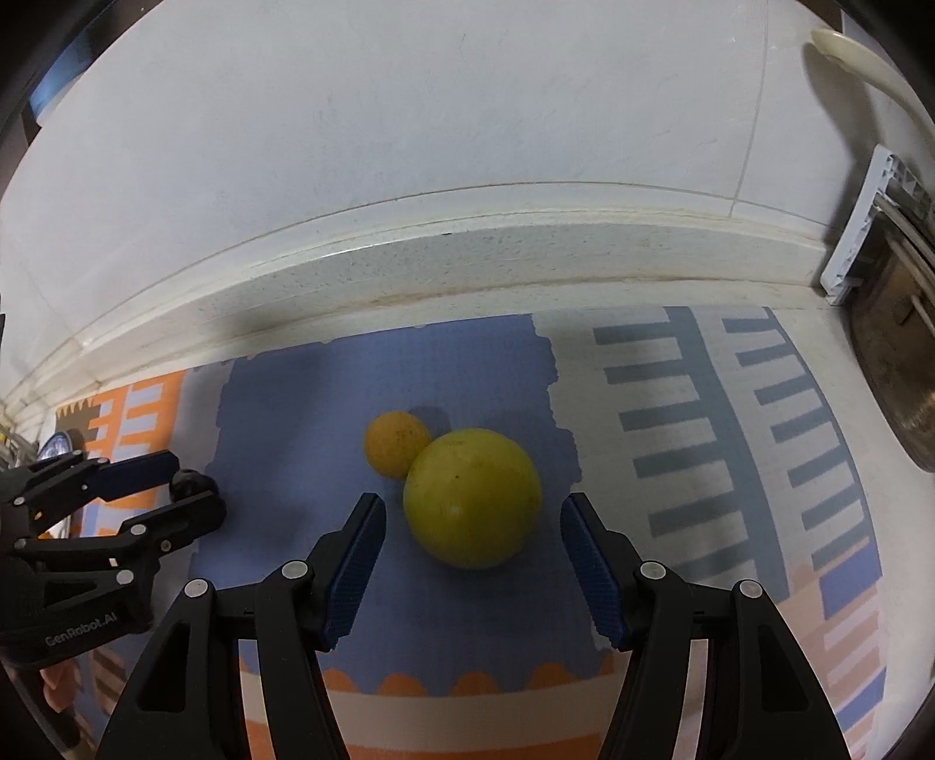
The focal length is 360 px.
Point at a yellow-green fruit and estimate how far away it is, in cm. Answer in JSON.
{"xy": [472, 497], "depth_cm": 10.3}
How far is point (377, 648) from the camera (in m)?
0.113
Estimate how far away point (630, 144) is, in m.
0.149
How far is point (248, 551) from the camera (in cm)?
13.6
